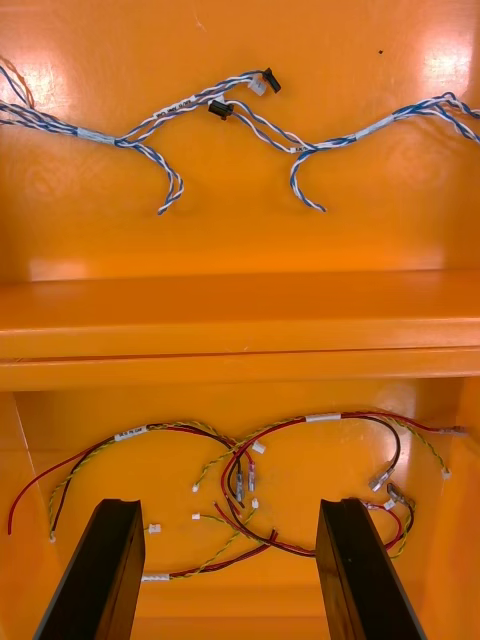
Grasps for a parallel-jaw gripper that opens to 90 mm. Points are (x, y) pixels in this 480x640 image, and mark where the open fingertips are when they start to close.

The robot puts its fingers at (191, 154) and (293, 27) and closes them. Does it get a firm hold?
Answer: Yes

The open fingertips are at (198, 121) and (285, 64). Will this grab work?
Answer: Yes

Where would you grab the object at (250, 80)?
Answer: [[178, 135], [309, 52]]

